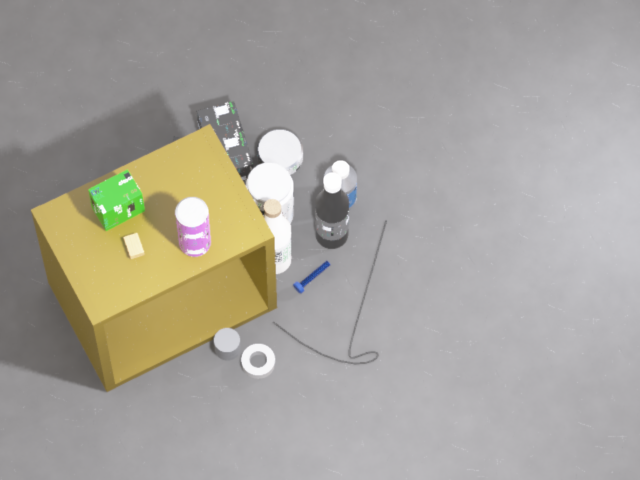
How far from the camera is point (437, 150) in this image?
195.12 inches

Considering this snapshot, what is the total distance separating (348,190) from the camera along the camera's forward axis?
482.3 cm

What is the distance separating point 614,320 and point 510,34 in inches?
23.54

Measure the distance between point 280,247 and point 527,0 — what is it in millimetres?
728

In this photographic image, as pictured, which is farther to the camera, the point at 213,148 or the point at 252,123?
the point at 252,123

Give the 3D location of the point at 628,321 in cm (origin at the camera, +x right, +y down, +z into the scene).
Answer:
(55.0, 14.5, 482.4)

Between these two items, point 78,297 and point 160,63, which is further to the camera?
point 160,63

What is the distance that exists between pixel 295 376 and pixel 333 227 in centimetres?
27.2

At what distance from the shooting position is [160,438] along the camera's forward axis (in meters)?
4.736

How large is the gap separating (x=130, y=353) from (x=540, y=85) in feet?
3.008

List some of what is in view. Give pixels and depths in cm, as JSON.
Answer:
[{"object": "cylinder", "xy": [227, 344], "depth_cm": 476.1}]

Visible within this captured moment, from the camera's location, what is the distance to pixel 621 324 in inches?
189.82

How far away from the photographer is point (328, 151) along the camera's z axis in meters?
4.955

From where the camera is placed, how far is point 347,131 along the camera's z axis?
4971 millimetres

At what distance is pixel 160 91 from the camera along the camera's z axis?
5.003 meters

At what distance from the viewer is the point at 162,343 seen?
4787 millimetres

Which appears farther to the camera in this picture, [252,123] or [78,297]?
[252,123]

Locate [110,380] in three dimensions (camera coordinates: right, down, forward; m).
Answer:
(-0.366, 0.245, 4.728)
